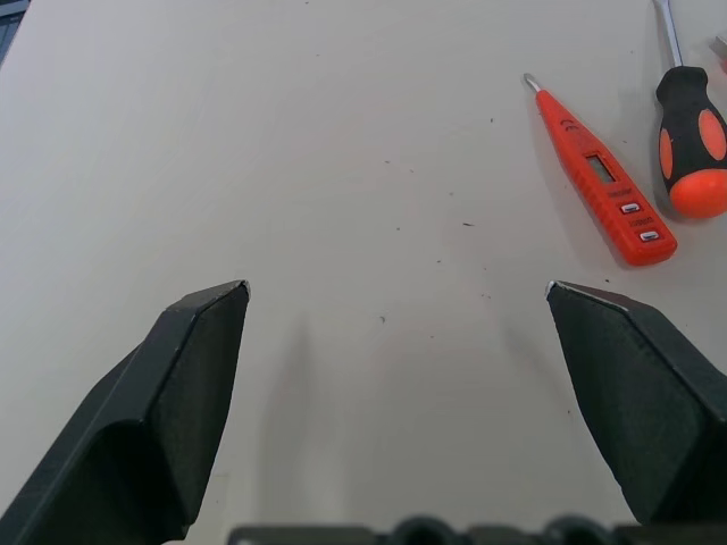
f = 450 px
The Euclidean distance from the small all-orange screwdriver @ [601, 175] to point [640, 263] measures 4 centimeters.
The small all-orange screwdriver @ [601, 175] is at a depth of 17 centimeters.
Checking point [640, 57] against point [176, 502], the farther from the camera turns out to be point [640, 57].
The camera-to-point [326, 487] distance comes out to 13 centimeters.
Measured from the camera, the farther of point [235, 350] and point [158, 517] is point [235, 350].
